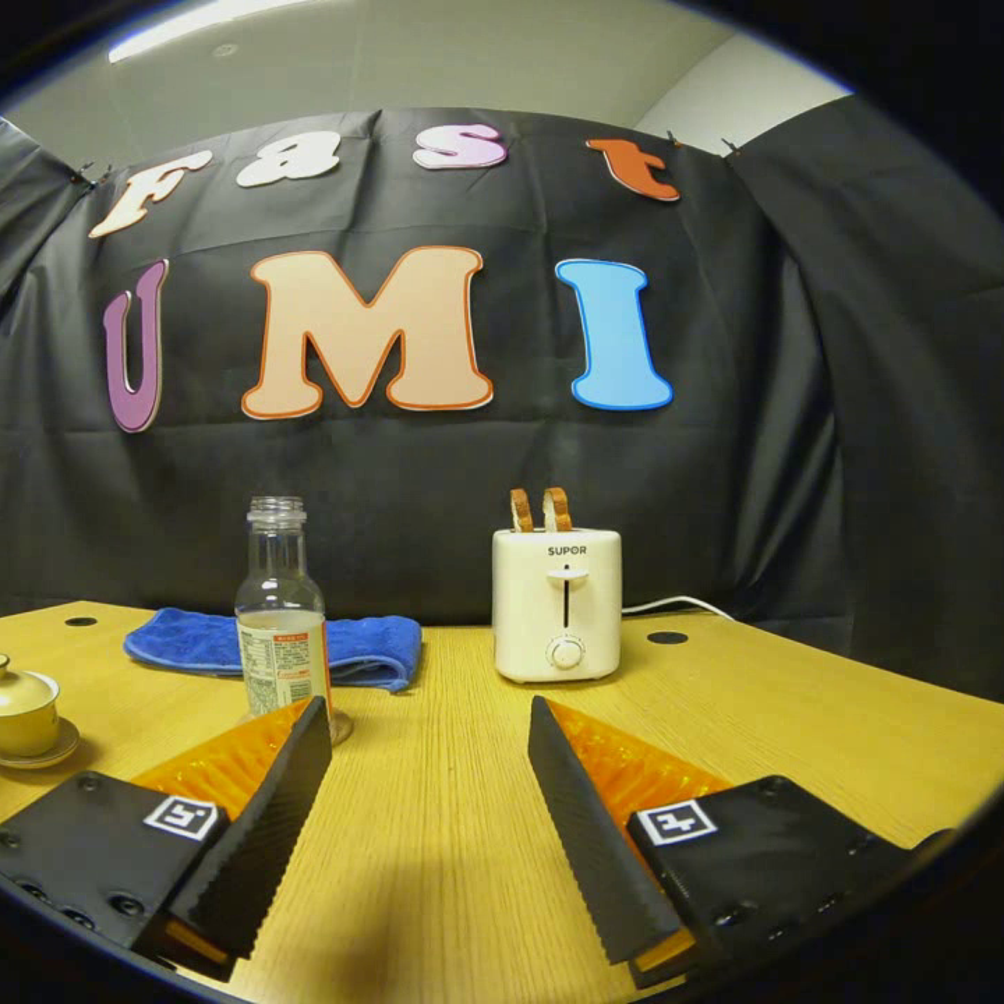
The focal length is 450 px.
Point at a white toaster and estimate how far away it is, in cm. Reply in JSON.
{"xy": [558, 566], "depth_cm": 39.2}
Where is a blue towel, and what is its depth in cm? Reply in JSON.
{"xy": [186, 639], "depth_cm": 46.4}
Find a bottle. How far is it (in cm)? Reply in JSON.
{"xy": [279, 604], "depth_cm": 26.3}
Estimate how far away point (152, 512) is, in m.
0.654
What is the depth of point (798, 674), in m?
0.320
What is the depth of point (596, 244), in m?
0.605
